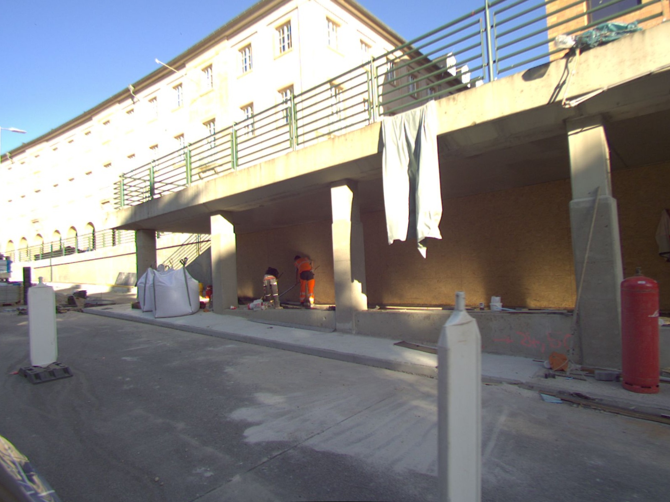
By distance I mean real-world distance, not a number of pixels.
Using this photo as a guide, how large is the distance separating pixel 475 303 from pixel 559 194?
10.1ft

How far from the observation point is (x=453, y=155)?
21.4 ft

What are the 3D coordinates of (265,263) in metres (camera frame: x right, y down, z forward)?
(-2.54, 0.44, 15.48)

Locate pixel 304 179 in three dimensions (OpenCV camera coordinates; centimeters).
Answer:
(-58, -135, 806)

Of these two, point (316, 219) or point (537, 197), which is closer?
point (537, 197)

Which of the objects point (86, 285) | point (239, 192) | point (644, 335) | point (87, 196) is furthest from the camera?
point (87, 196)

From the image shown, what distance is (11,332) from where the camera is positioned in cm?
964

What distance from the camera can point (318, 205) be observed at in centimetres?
1066

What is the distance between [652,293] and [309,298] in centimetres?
1006

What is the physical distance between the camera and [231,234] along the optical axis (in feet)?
34.9

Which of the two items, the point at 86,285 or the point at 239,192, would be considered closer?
the point at 239,192

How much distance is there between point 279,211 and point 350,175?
4.38 m

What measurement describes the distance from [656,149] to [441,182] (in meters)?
4.20

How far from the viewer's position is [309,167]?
25.4 ft

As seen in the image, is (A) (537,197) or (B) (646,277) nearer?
(B) (646,277)

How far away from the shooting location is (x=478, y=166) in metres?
7.70

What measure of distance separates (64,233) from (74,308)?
103 feet

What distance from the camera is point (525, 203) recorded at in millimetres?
9459

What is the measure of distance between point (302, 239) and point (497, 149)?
877cm

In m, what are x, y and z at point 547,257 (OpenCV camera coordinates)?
(4.69, 0.14, 9.12)

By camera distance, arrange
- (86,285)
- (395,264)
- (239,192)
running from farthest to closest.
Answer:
(86,285)
(395,264)
(239,192)

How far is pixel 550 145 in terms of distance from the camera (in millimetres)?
6689

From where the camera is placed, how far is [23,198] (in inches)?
1818
